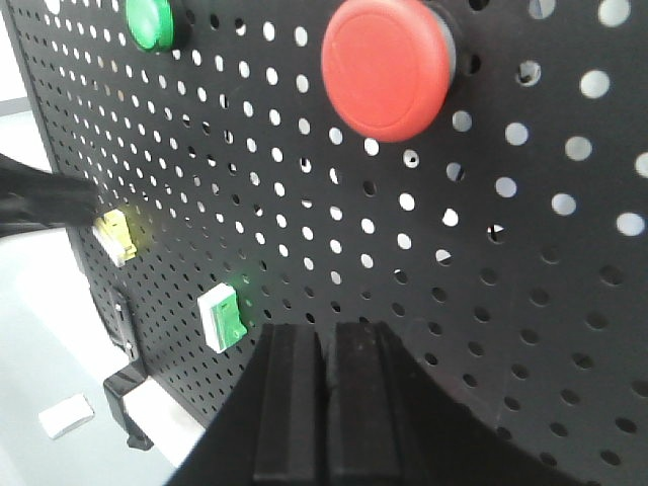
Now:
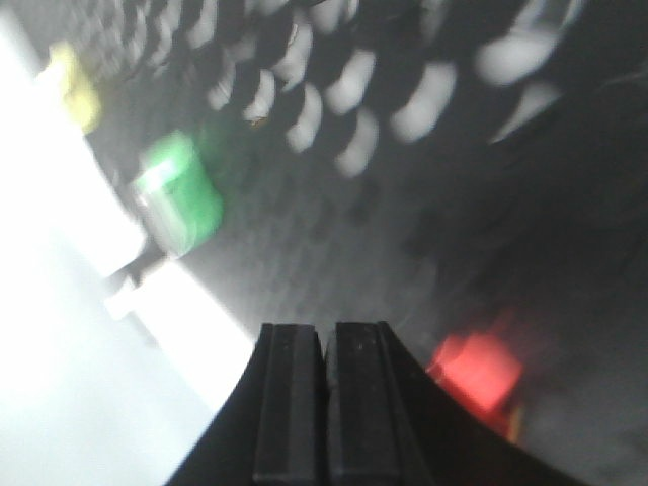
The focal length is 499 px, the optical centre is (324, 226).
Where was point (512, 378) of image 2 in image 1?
hidden
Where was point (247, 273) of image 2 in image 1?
hidden
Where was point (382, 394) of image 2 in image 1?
on the gripper
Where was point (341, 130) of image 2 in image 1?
[333, 296]
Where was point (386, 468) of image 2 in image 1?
on the gripper
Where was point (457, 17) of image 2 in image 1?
[391, 256]
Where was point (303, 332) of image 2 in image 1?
on the gripper
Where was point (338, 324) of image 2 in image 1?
on the gripper
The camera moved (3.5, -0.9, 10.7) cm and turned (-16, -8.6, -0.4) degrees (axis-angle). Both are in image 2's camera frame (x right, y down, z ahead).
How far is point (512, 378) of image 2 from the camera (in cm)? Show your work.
Match in image 1: hidden, so can't triangulate
Depth ≈ 11.8 cm
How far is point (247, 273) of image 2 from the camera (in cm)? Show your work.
Match in image 1: hidden, so can't triangulate
Depth ≈ 25.0 cm
